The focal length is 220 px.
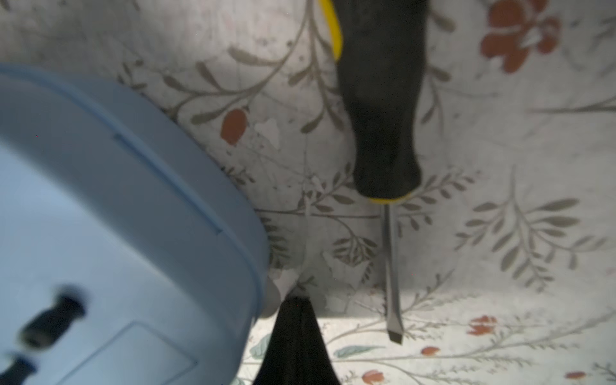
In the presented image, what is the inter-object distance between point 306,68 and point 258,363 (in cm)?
13.6

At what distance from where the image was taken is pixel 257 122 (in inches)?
2.75

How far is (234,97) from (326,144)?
32 millimetres

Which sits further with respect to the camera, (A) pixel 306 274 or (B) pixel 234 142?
(A) pixel 306 274

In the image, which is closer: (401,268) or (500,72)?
(500,72)

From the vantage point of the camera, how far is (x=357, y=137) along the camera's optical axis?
0.05 meters

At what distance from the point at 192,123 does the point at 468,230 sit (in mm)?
106

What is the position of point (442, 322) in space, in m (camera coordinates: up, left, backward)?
(-0.058, -0.068, -0.101)

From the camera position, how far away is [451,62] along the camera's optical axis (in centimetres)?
6.1

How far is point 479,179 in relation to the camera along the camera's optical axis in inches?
2.91

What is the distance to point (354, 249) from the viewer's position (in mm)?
88

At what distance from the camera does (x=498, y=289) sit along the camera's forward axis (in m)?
0.09

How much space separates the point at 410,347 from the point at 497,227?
0.230ft

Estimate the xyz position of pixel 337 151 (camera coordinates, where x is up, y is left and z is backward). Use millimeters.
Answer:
(12, -13, -72)

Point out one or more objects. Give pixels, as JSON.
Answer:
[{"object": "black-and-yellow screwdriver", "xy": [384, 100]}]

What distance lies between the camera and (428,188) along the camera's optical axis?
7.6 centimetres

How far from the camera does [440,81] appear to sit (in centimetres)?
6.3

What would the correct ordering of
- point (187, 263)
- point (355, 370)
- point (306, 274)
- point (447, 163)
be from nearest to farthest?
point (187, 263), point (447, 163), point (306, 274), point (355, 370)
